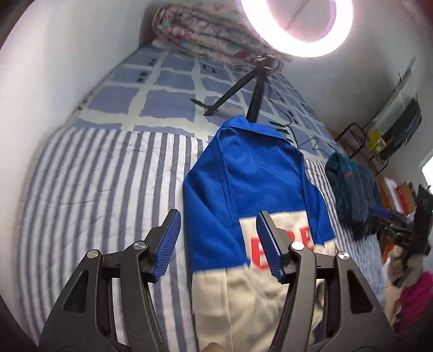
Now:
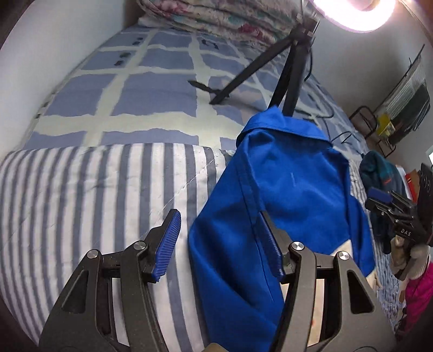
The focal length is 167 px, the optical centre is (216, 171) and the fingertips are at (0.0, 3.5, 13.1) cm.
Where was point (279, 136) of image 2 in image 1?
[243, 133]
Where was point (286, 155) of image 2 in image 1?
[248, 145]
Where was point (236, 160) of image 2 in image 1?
[212, 146]
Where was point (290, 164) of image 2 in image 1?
[251, 151]
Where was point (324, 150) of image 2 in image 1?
[281, 145]
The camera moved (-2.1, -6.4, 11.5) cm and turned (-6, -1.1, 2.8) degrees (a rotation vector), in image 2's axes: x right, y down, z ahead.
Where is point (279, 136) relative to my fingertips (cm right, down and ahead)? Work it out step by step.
Same point in image 1: (243, 133)
Lens distortion: too large to triangulate
Depth by eye ≈ 15.8 cm
Right of the camera ≈ 6.4 cm
Down from the camera ≈ -3.6 cm
Offset = (right, down, depth) - fingertips = (6.4, -3.6, 15.8) - (0.0, 3.5, 13.1) = (6.4, -7.1, 2.7) cm
Would the fingertips close on that exact spot? no
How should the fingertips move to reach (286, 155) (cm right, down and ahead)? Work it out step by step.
Same point in image 1: (248, 145)
Lens distortion: too large to triangulate
Depth by eye ≈ 16.7 cm
Right of the camera ≈ 7.5 cm
Down from the camera ≈ -1.8 cm
Offset = (right, down, depth) - fingertips = (7.5, -1.8, 16.7) - (0.0, 3.5, 13.1) = (7.5, -5.3, 3.6) cm
Would the fingertips close on that exact spot? no
